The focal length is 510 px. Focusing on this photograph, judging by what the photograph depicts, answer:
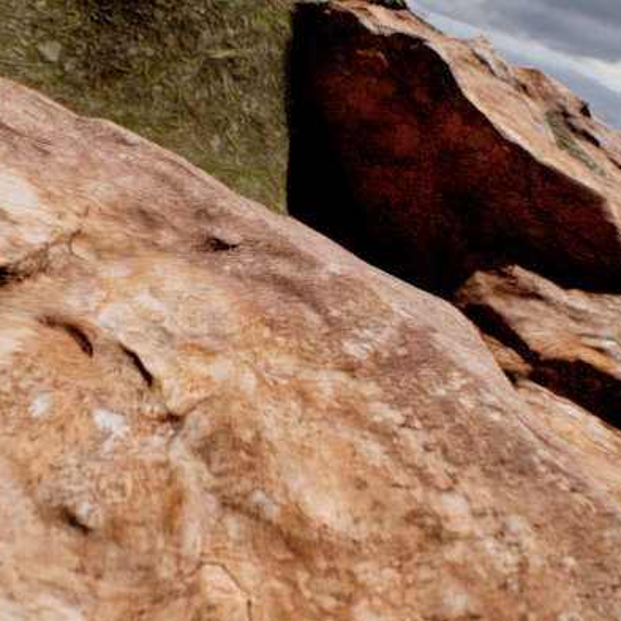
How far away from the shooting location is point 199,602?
1010 centimetres

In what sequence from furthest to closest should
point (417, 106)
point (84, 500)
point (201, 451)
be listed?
point (417, 106), point (201, 451), point (84, 500)

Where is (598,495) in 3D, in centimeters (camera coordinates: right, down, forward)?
(682, 434, 1403)

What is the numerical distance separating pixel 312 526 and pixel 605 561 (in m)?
6.51

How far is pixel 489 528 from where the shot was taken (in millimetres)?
12809

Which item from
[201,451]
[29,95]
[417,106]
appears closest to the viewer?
[201,451]

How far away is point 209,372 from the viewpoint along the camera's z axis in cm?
1382

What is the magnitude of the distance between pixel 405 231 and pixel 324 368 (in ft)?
47.9

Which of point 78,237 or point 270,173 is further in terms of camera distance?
point 270,173

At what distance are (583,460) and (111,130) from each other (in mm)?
21476

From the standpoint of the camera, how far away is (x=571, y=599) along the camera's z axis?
12.2m

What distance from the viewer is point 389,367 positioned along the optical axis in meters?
15.5

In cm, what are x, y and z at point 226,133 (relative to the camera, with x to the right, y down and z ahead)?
(-450, -949, 2569)

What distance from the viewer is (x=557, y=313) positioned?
85.7 ft

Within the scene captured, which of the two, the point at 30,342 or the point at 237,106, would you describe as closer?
the point at 30,342

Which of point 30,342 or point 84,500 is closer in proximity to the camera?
point 84,500

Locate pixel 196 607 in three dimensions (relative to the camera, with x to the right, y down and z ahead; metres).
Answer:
(-2.22, 5.52, 10.04)

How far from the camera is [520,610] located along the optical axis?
1177cm

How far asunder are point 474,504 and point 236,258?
9969 mm

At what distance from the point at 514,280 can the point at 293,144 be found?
13.5 metres

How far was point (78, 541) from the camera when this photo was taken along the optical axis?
10.1m

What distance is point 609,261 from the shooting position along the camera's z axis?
28.5 m

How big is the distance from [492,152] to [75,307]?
21.8m
